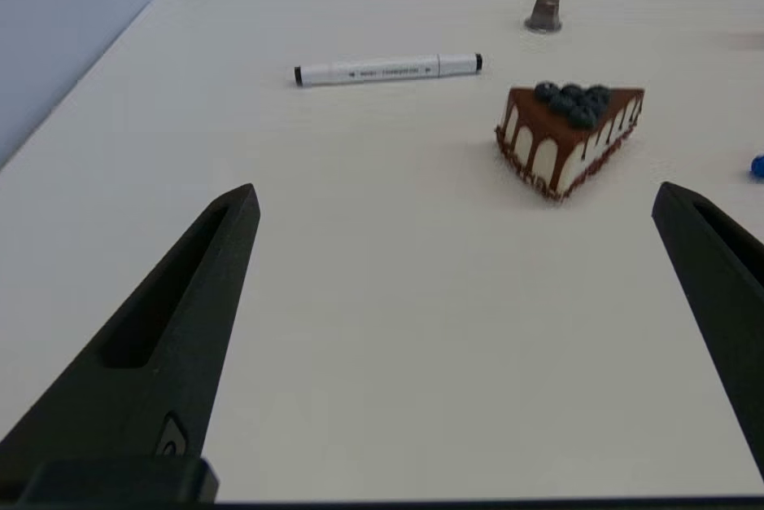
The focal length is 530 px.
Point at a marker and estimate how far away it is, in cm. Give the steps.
Location: (443, 64)
Endpoints: (294, 75), (482, 63)
Apparent size = √((482 - 294)² + (75 - 63)²) = 188 px
Actual size ≈ 15.2 cm
Depth = focal length × actual size / apparent size = 530 × 15.2 / 188 = 42.9 cm
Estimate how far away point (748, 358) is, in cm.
8.7
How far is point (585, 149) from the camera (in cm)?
31.1
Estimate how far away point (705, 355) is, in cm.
24.9
